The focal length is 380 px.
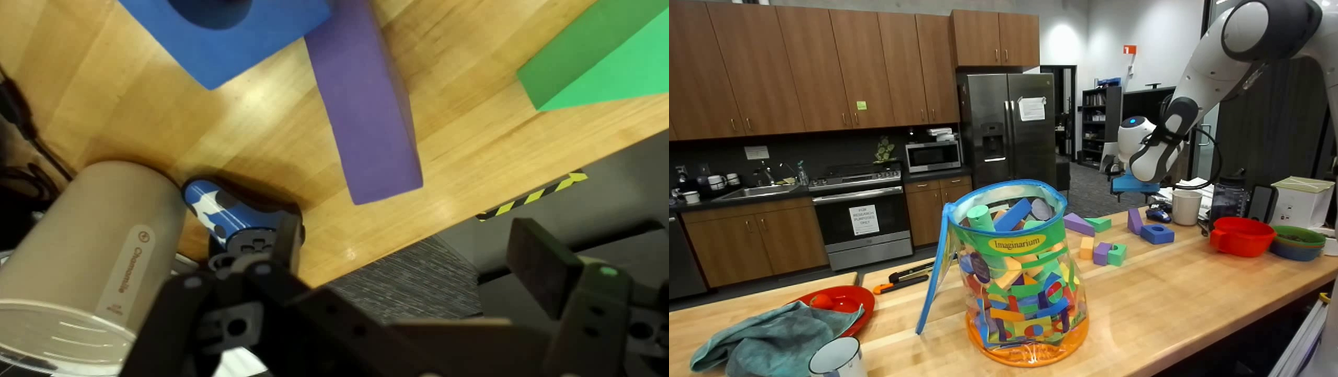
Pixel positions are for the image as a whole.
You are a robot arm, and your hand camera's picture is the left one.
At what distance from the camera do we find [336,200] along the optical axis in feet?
1.01

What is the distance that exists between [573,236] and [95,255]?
1944mm

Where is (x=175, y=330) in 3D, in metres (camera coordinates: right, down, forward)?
(-0.037, 0.032, 0.088)

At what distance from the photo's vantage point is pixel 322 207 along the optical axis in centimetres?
31.5

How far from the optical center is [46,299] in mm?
198

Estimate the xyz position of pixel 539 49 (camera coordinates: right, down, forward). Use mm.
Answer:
(110, -75, 207)

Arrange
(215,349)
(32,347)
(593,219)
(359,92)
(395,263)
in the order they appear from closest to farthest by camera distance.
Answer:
(215,349) → (359,92) → (32,347) → (593,219) → (395,263)

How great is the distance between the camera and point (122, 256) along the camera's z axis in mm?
232

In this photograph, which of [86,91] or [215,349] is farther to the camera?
[86,91]

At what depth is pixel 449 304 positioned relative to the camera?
2404mm

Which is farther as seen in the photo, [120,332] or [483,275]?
[483,275]

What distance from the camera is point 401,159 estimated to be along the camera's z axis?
0.18 meters

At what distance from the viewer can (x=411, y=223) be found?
1.050 feet

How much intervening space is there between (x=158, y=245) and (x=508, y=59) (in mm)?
244

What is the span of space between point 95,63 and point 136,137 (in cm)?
5.5

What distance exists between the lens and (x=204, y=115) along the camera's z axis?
25.3 centimetres

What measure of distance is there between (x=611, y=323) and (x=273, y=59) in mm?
197
